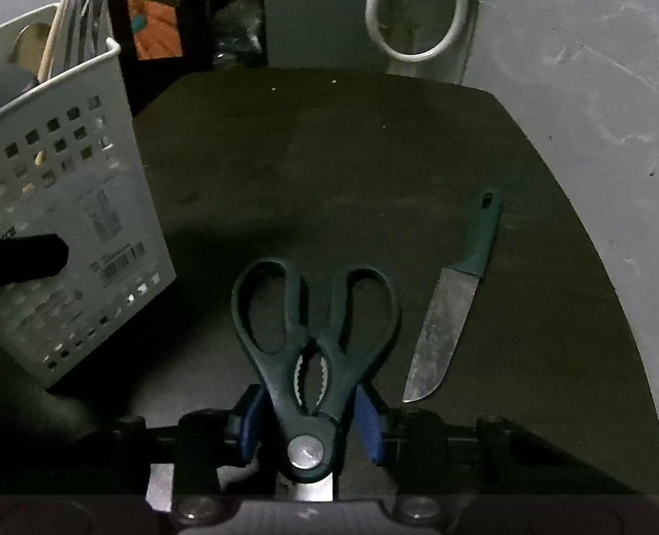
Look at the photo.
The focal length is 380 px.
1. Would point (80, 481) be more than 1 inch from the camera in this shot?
Yes
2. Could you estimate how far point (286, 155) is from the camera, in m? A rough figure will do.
0.33
